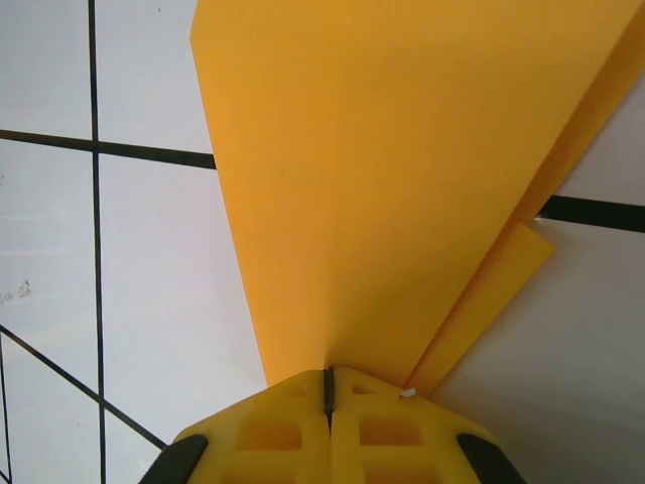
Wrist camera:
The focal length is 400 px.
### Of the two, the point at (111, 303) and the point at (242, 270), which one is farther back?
the point at (111, 303)

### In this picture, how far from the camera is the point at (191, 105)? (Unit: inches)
4.3 inches

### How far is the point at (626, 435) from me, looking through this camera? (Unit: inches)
2.6 inches

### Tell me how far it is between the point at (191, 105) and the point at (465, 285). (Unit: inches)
3.4 inches

